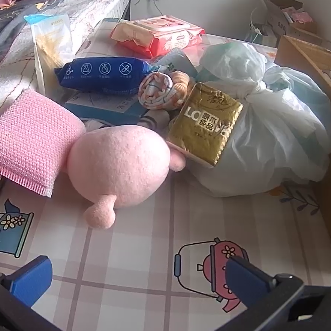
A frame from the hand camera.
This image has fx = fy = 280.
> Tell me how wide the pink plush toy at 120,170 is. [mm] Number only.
92
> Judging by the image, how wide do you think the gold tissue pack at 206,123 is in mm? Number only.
55
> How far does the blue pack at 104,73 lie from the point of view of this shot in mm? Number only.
316
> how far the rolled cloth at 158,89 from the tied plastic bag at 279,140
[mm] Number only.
142
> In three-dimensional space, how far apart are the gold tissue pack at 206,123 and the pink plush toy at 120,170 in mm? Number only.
99
